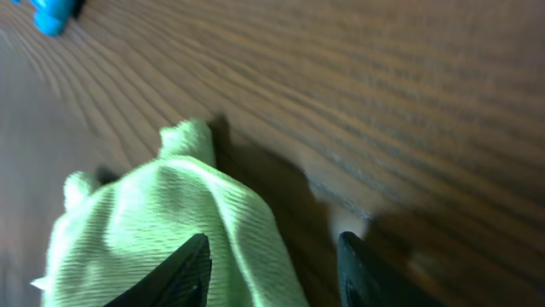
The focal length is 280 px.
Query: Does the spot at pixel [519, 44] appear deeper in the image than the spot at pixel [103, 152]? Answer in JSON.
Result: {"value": false}
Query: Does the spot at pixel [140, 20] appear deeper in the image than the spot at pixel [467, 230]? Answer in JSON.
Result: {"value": true}
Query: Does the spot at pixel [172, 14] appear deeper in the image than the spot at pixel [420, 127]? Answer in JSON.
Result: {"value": true}
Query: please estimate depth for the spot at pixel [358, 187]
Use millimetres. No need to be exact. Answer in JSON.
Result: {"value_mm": 103}
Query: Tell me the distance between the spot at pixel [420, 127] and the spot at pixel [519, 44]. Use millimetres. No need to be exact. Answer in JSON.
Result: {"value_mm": 35}
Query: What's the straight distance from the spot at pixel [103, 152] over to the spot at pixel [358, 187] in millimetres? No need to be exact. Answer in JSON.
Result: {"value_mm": 199}
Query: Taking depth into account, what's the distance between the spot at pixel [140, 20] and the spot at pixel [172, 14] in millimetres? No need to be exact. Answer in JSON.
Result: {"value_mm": 39}
